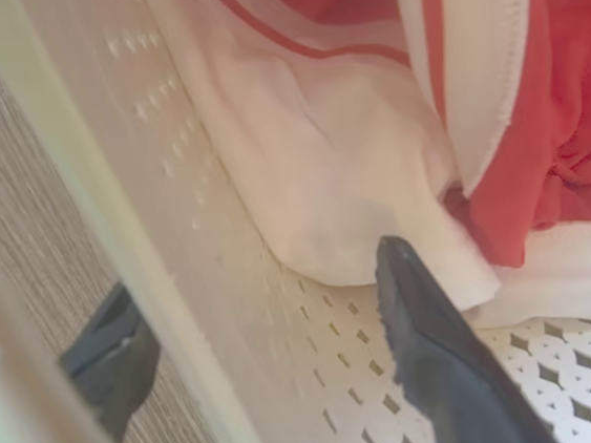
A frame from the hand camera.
camera depth of the spot at (155,429)	27.3 cm
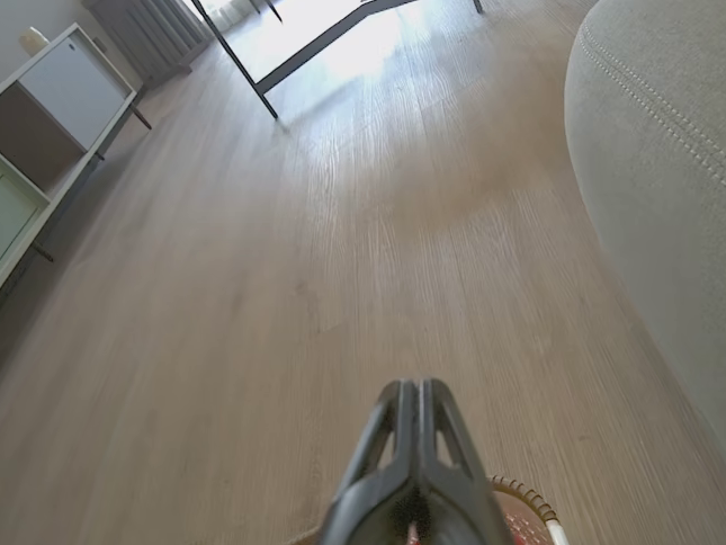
camera depth of the spot at (253,251)	129.9 cm
